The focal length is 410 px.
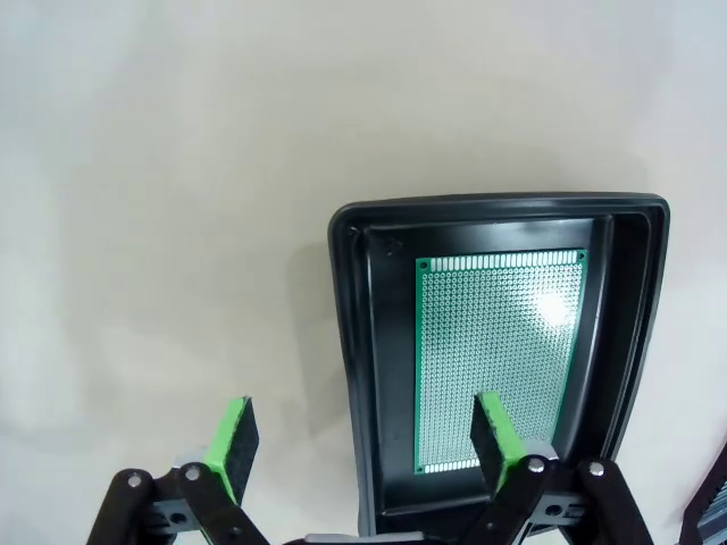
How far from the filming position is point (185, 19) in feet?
0.419

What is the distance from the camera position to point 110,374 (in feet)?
0.577

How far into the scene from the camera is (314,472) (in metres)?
0.201

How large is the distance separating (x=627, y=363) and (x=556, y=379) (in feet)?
0.129

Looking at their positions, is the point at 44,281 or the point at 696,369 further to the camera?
the point at 696,369

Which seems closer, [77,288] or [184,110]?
[184,110]

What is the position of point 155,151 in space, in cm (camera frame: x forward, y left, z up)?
(14.4, 8.4, 5.0)

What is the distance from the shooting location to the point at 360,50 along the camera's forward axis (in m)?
0.137

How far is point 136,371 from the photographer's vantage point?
176mm

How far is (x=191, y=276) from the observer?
0.162 meters

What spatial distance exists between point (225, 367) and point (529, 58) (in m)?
0.188

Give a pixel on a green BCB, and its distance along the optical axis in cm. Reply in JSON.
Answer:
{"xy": [496, 358], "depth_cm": 18.1}

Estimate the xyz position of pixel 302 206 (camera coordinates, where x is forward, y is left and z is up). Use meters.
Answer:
(0.156, 0.024, 0.028)

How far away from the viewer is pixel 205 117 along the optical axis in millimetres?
142

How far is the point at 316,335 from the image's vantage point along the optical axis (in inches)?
6.84

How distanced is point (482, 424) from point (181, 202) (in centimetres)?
14.0

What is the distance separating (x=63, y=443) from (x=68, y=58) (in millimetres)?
218

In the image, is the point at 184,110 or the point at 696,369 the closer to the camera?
the point at 184,110
